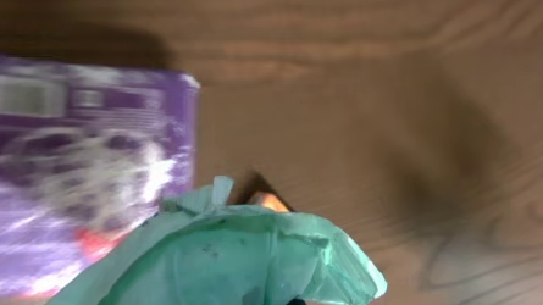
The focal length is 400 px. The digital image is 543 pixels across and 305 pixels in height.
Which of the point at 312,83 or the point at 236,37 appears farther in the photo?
the point at 312,83

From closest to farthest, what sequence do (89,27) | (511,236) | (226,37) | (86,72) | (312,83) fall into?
(86,72) < (89,27) < (226,37) < (312,83) < (511,236)

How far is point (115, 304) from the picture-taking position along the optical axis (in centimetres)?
7.7

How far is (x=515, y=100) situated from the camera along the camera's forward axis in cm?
45.9

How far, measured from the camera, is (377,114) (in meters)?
0.365

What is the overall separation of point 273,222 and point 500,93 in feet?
1.431

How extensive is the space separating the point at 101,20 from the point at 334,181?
8.60 inches

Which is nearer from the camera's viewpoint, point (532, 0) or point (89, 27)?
point (89, 27)

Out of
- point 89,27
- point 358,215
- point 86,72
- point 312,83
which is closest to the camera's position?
point 86,72

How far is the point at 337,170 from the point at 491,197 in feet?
0.658

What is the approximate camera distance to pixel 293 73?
324mm

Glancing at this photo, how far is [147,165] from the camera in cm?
20.7

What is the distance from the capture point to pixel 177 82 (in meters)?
0.224

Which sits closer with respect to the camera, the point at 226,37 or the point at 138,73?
the point at 138,73

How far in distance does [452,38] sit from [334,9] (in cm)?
14.1

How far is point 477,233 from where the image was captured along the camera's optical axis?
0.429 metres

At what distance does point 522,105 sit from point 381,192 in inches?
8.63

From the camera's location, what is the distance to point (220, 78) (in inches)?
11.53

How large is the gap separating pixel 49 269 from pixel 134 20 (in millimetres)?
168

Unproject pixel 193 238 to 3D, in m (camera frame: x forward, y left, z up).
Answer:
(0.084, 0.017, -0.019)

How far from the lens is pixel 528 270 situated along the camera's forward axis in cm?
46.9

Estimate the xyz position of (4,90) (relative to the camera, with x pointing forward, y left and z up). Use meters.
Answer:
(0.178, 0.129, 0.030)

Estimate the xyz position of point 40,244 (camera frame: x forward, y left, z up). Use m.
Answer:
(0.186, 0.116, -0.046)
